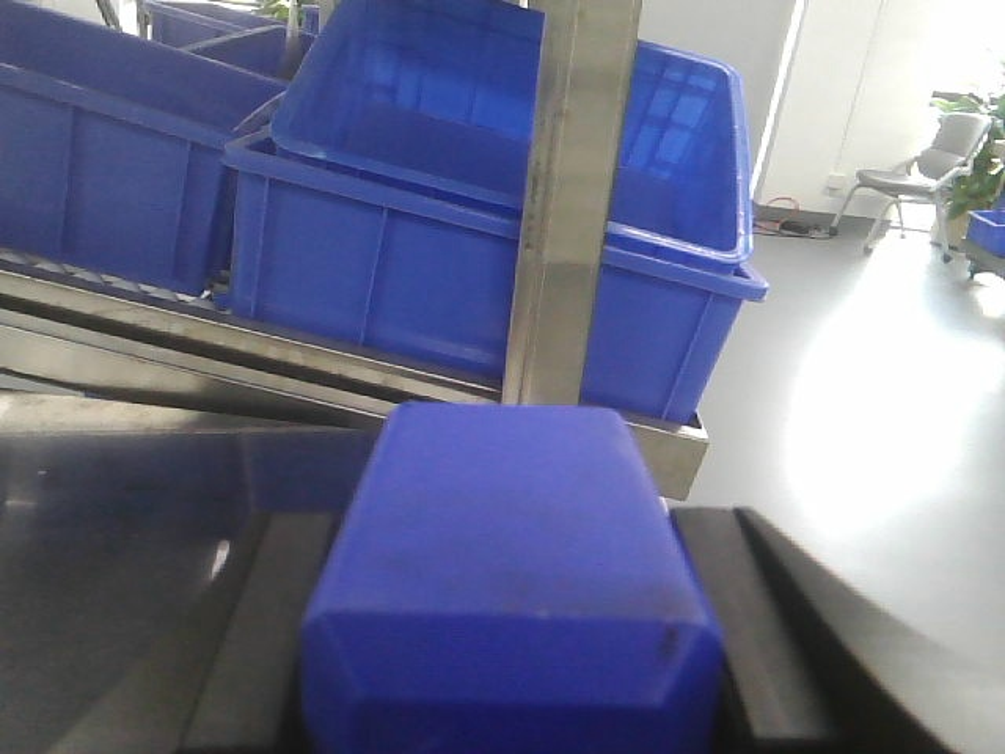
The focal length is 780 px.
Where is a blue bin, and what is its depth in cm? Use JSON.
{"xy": [507, 603], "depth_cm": 7.4}
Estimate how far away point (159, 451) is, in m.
0.583
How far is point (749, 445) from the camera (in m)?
2.250
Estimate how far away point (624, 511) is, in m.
0.091
